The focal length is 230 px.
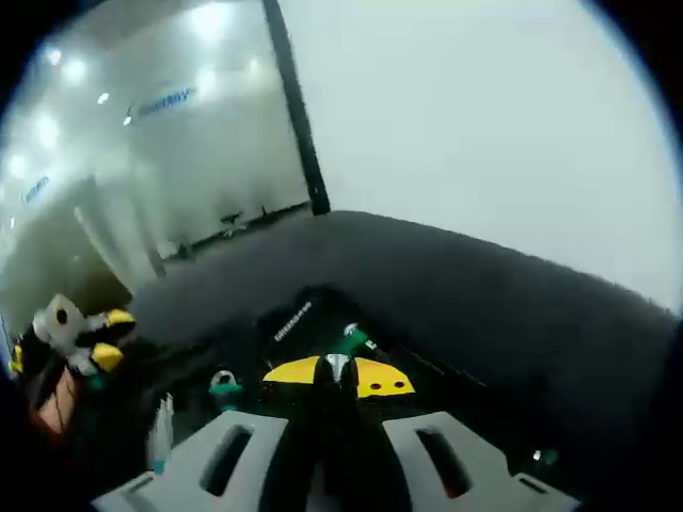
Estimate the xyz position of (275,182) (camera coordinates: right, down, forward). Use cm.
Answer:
(-20.6, -23.8, 70.0)

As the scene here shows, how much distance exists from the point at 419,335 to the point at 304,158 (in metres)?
0.697

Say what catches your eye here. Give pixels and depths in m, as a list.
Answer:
- green-handled screwdriver (358, 341): 0.160 m
- dark counter (503, 309): 0.161 m

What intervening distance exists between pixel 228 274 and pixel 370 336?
34.1 centimetres

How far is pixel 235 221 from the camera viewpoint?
0.667 meters

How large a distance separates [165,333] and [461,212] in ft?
1.699

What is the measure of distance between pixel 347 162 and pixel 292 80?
37.2cm

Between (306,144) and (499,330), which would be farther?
(306,144)

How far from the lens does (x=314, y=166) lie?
70.9 cm

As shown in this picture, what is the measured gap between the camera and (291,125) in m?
0.662

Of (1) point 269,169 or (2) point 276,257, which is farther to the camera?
(1) point 269,169

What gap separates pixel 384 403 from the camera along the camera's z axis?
6.7 cm

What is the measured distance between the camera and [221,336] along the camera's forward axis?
0.186 meters

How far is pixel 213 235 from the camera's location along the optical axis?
2.109ft

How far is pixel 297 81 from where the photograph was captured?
0.575 metres

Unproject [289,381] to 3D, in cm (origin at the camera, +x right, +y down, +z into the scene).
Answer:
(-2.0, 5.1, 8.1)

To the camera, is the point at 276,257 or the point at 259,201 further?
the point at 259,201

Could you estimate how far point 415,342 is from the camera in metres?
0.149
